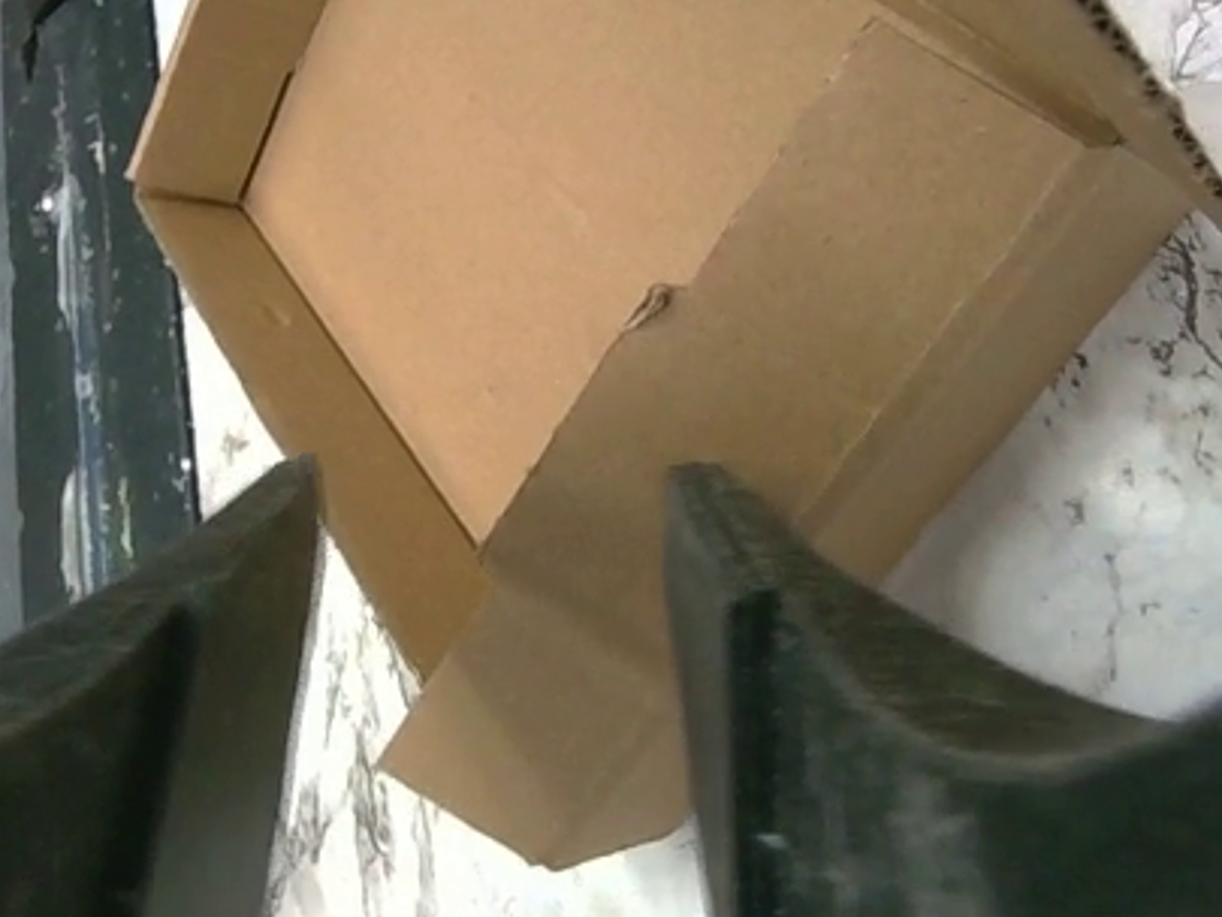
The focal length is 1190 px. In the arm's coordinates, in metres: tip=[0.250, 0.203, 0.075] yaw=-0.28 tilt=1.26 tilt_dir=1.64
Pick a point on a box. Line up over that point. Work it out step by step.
Box: pixel (632, 113)
Going straight down, the gripper lands at: (547, 487)
Gap right in the image ≈ -0.018 m, after correcting for the viewing angle (in raw pixels, the point is right of the landing spot)
Gap up in the image ≈ 0.071 m
Image right, in the arm's axes = (cos(yaw), sin(yaw)) = (cos(-0.28), sin(-0.28)) = (0.961, -0.276)
Image up, in the arm's axes = (-sin(yaw), cos(yaw)) = (0.276, 0.961)
Move = gap right · image right + gap up · image up = -0.018 · (0.961, -0.276) + 0.071 · (0.276, 0.961) = (0.002, 0.073) m
New position = tip + move = (0.250, 0.203) + (0.002, 0.073) = (0.252, 0.276) m
Distance to move = √(0.002² + 0.073²) = 0.073 m
Already lined up (within 0.02 m)? 0.073 ≥ 0.02, so no
